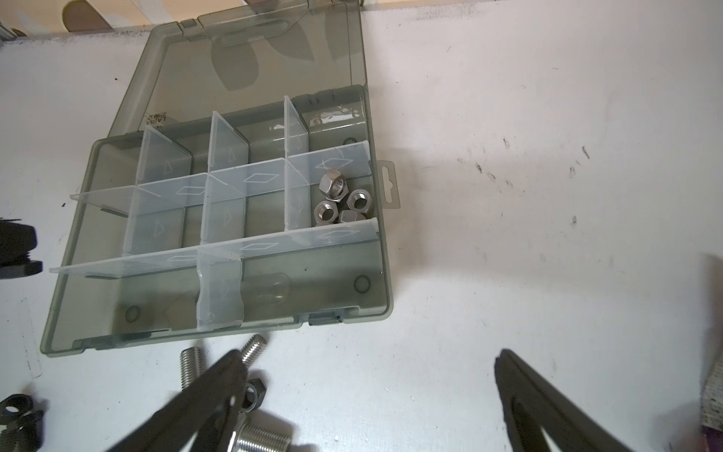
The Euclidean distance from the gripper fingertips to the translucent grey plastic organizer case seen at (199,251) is 0.176 m.
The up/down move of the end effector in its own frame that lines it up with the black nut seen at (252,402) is 0.141 m down.
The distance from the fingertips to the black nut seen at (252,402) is 0.186 m.
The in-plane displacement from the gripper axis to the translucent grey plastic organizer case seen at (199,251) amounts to 0.135 m left and 0.022 m down.
